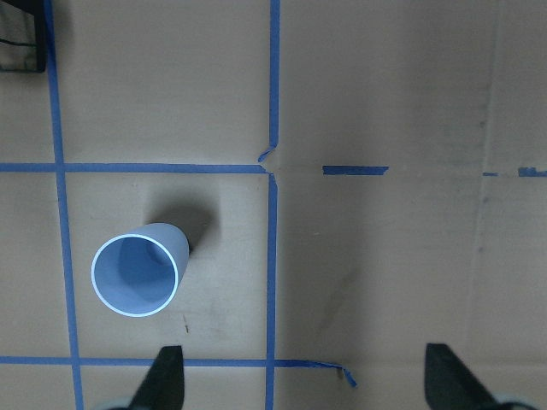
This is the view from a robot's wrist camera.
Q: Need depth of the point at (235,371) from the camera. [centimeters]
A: The point at (235,371) sits about 49.1 cm away.
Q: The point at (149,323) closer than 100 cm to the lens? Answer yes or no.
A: Yes.
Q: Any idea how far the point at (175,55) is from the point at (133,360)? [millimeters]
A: 366 mm
